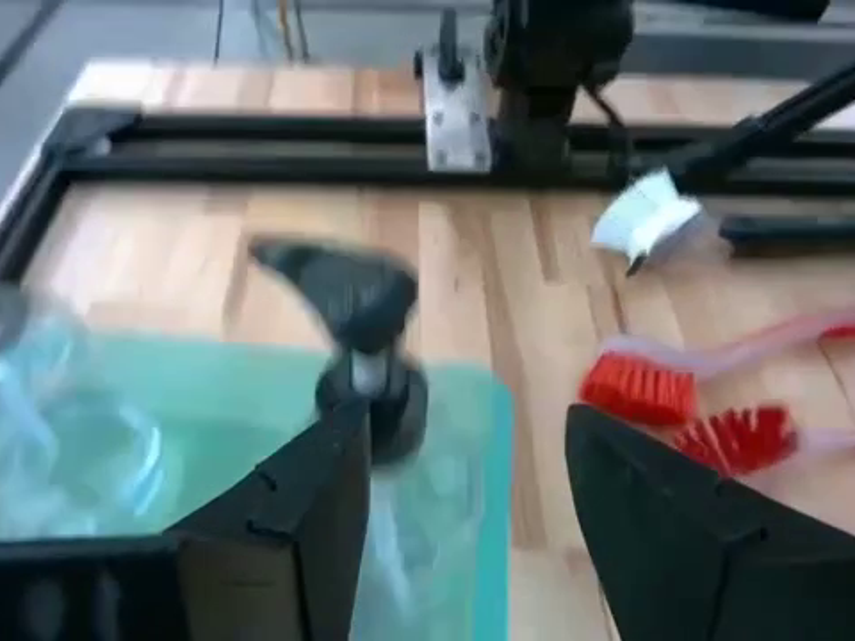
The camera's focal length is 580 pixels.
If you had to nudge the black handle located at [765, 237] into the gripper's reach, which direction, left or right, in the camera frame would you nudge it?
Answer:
Left
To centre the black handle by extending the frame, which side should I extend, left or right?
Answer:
Right
